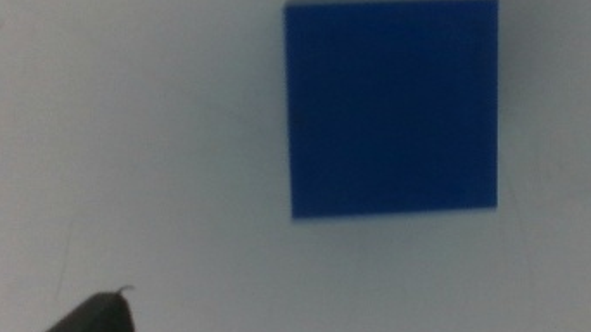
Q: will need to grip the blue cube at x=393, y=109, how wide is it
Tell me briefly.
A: Close to 2.0 inches.
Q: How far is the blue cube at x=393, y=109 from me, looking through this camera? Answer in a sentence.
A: That's 7.4 inches.
